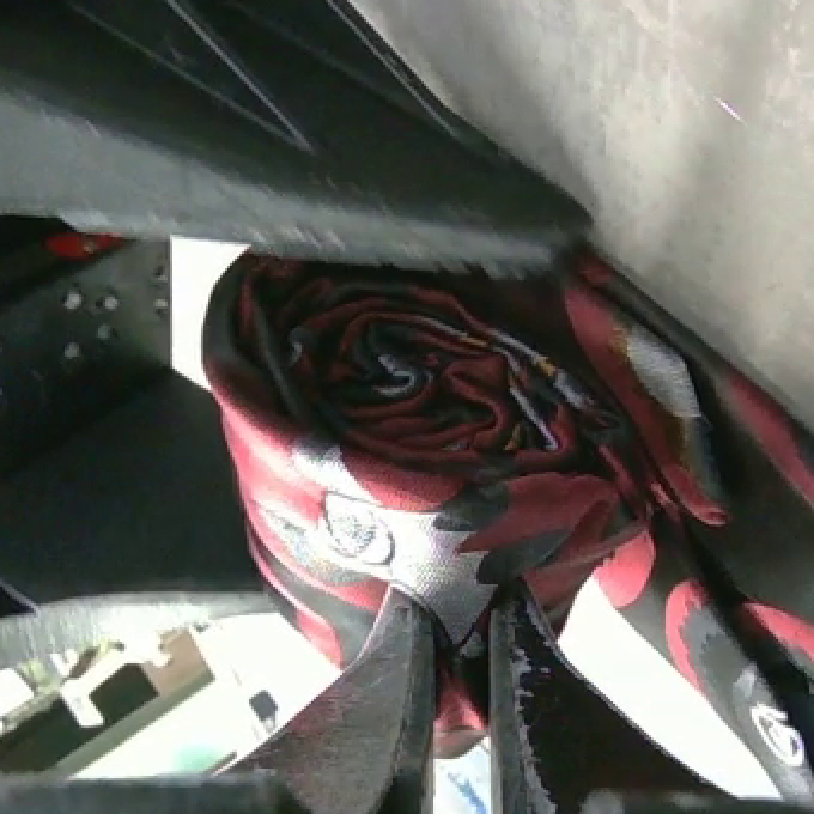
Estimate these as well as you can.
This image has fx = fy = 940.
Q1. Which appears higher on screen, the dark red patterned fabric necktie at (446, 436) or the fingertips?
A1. The dark red patterned fabric necktie at (446, 436) is higher in the picture.

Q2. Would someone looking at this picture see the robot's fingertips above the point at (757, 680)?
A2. Yes.

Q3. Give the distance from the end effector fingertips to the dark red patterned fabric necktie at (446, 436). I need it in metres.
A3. Around 0.034 metres to the dark red patterned fabric necktie at (446, 436).

